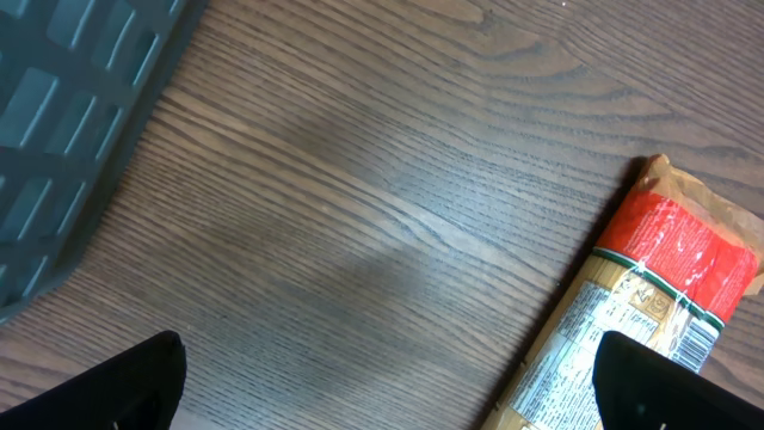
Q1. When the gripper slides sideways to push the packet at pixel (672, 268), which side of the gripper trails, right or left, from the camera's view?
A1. left

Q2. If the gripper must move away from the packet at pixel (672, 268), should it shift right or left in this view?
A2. left

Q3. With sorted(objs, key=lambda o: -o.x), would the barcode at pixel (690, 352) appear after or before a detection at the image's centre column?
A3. before

